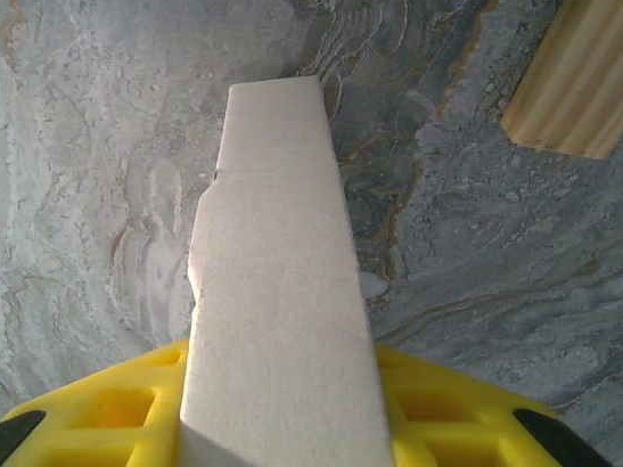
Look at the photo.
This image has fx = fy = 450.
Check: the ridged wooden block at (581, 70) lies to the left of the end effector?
No
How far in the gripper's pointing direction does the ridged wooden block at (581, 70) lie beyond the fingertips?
About 5.5 centimetres
